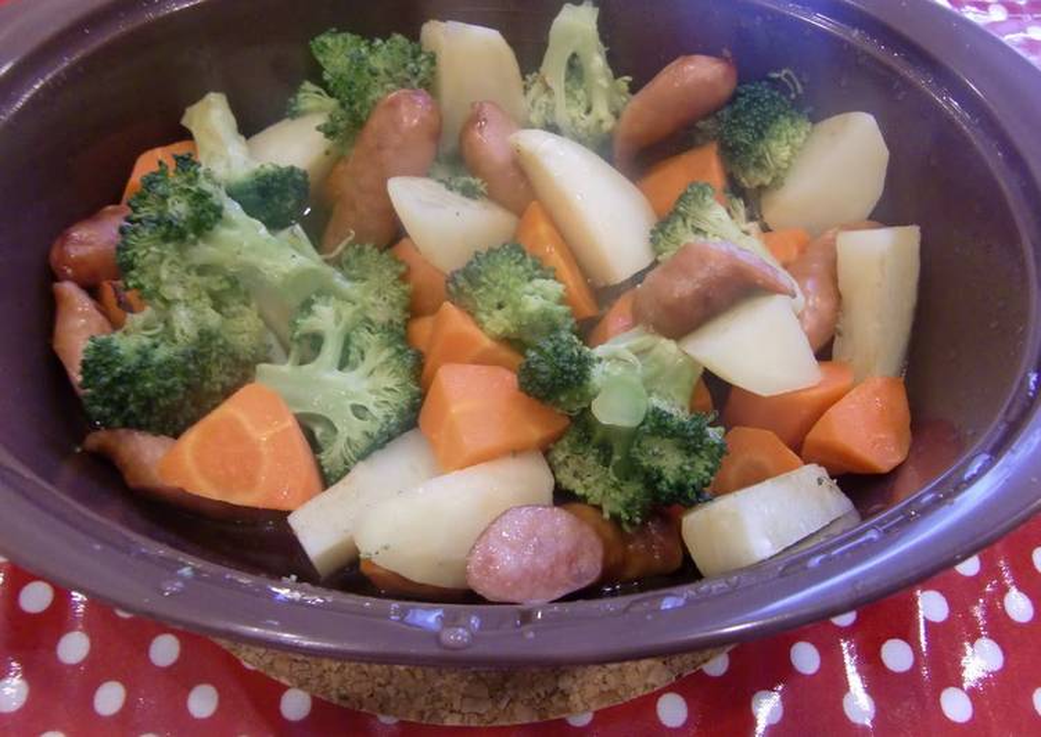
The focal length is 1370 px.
Input: What's the distance to the white potato piece near [449, 517] from the camera position?
Output: approximately 346 millimeters
Input: Distance of the pink sausage piece near [534, 556] from the lens?
Output: approximately 331 millimeters
Input: At what distance from the camera does the broccoli floret near [347, 381] appear?
Output: approximately 381 millimeters
Input: how far away is the carrot slice near [246, 455] from the camera in this shot
Output: approximately 365 millimeters
Input: is the round cork mat near [469, 686] further away than 700 millimeters from cam
Output: no
Input: Next, the distance between the pink sausage piece near [534, 556] and the carrot slice near [246, 455].
Output: approximately 87 millimeters
Input: how far away is the sliced sausage near [380, 162] from the camera in this shot
Output: approximately 398 millimeters
Input: Please tell me the depth of the surface at [509, 229] as seen from the camera.
Output: approximately 411 millimeters
